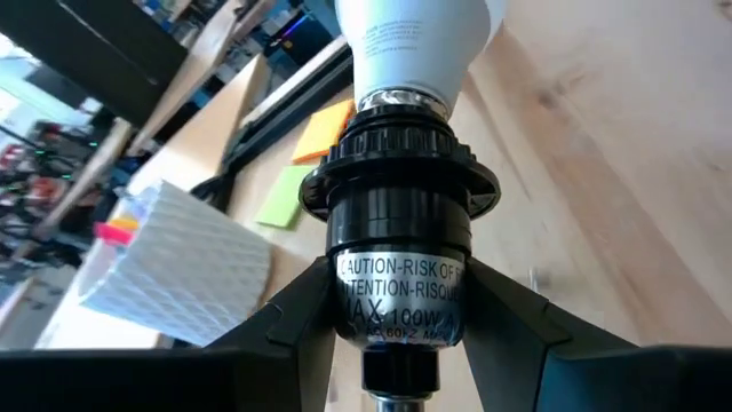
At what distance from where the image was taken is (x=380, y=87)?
0.10 metres

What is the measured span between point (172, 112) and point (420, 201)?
2.30m

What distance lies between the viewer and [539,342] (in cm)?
6.1

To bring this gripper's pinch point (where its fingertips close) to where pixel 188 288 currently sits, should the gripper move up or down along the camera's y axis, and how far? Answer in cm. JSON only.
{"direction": "down", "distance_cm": 4.5}

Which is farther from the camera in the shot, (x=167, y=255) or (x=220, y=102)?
(x=220, y=102)

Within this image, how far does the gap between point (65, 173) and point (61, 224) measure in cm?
66.7

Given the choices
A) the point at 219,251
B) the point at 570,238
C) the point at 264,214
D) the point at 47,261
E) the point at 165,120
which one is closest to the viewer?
the point at 570,238

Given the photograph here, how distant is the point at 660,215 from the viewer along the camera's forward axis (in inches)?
6.75

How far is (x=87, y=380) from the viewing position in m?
0.04

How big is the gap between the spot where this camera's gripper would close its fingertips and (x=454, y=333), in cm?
2.7

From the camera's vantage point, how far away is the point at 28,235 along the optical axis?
281.4cm

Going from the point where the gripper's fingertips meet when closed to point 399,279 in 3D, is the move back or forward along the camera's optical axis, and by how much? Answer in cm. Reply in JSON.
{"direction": "back", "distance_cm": 2.7}

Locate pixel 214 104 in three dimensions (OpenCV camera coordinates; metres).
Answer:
(-0.461, -0.313, 1.104)

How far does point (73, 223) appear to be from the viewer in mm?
2940

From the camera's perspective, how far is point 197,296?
0.30m

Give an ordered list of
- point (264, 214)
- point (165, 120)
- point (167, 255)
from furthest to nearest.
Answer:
point (165, 120), point (264, 214), point (167, 255)

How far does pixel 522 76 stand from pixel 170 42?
3150mm

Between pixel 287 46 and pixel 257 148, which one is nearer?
pixel 257 148

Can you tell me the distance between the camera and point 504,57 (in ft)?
1.00

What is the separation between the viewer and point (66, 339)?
2.540ft

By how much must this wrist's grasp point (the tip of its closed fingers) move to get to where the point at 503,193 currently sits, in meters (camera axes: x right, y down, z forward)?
(0.076, -0.029, 0.126)

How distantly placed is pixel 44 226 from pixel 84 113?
1263 millimetres

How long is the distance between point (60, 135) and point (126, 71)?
1.69 m

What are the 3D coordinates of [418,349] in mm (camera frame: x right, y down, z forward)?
(11, 32, 84)

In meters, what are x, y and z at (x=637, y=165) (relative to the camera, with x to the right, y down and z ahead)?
(0.140, -0.023, 0.190)

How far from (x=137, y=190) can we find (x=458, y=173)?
1.30 m

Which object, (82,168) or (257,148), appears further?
(82,168)
